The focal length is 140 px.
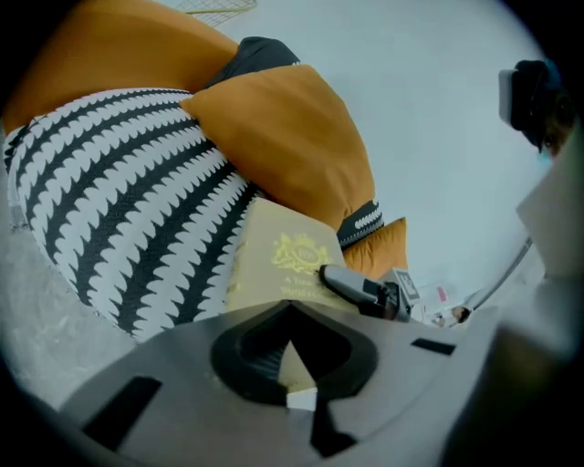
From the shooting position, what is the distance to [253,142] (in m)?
0.21

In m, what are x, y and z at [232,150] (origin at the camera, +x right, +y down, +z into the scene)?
(-0.111, -0.155, 0.222)

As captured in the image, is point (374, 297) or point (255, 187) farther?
point (255, 187)

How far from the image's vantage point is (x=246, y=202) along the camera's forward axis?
10.08 inches

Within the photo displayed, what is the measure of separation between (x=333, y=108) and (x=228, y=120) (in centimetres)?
23.7

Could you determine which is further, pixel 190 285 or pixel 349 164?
pixel 349 164

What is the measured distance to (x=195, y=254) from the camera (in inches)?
6.01

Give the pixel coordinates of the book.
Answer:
[283,260]

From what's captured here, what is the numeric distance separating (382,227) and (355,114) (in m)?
0.47

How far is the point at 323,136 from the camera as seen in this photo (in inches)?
10.04

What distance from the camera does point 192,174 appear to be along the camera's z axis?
17.7cm

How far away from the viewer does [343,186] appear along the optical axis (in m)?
0.29

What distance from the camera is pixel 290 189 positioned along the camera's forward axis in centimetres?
24.9

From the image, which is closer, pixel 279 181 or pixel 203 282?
pixel 203 282

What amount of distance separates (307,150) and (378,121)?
40.6 cm

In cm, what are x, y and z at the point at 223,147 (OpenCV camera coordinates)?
(-13.0, -16.5, 22.0)

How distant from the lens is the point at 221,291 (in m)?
0.17

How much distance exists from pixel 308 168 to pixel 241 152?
5.08 inches
